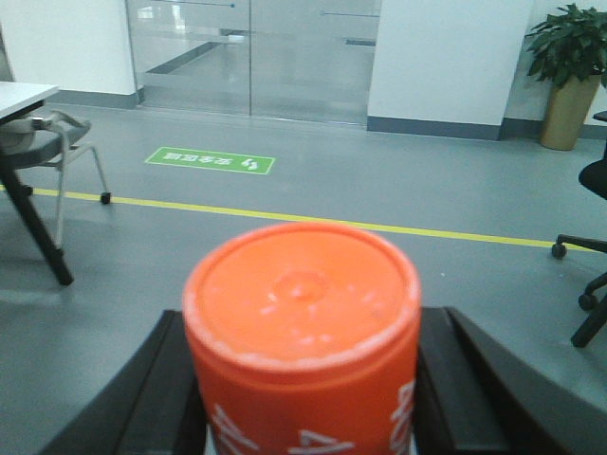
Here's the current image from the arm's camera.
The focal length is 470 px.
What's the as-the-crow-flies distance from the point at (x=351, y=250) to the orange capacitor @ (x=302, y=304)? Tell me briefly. I get 0.02 m.
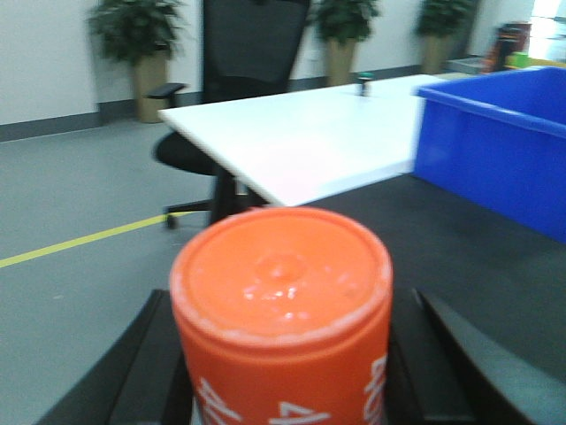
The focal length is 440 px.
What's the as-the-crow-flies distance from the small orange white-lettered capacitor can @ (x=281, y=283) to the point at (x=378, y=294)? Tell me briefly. I get 0.02 m.
